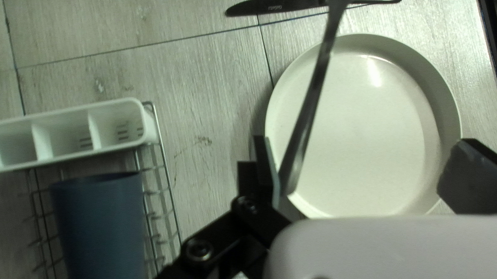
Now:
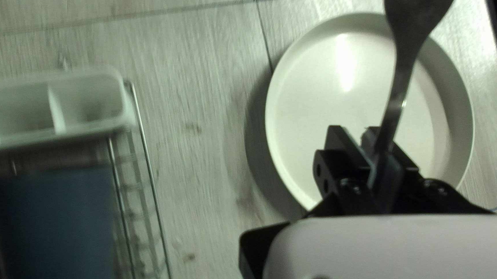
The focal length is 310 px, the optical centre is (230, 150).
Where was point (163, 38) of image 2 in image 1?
[179, 63]
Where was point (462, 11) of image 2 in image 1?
[456, 27]
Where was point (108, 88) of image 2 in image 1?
[133, 113]
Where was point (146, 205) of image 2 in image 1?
[165, 207]
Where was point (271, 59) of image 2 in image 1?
[273, 77]
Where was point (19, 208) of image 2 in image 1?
[67, 207]
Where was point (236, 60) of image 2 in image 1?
[242, 80]
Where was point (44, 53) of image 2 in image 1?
[83, 79]
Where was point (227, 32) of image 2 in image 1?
[234, 56]
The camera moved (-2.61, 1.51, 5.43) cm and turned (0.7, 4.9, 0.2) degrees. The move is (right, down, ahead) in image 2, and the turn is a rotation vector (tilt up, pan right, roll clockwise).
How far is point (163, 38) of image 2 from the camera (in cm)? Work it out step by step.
Same point in image 1: (179, 63)
Lens distortion: small
Without the rotation = (179, 63) rotated by (-0.7, -4.9, -0.2) degrees = (151, 66)
Disparity in y = 66 - 38 = 28 px
Pixels from centre = 66 - 150 = -84 px
Depth = (focal length * move down - pixels from centre * move ahead) / disparity = (310 * 1.51 - (-84) * 5.43) / 28 = (468.1 - (-456.12)) / 28 = 924.22 / 28 = 33.0 cm
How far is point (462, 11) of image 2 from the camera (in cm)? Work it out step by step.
Same point in image 1: (456, 27)
Lens distortion: small
Without the rotation = (456, 27) rotated by (-0.7, -4.9, -0.2) degrees = (416, 37)
Disparity in x = 416 - 462 = -46 px
Pixels from centre = 416 - 230 = 186 px
Depth = (focal length * move right - pixels from centre * move ahead) / disparity = (310 * (-2.61) - 186 * 5.43) / (-46) = (-809.1 - 1009.98) / (-46) = -1819.08 / (-46) = 39.5 cm
